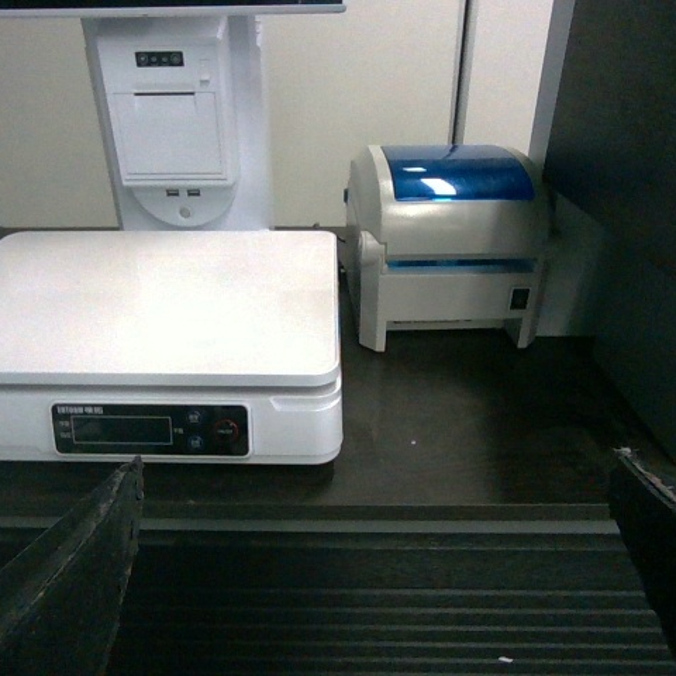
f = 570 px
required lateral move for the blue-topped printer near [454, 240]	Right
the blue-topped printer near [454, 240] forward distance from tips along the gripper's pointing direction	16.0 in
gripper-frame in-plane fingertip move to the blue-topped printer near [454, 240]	Right: 4.3 in and down: 3.8 in
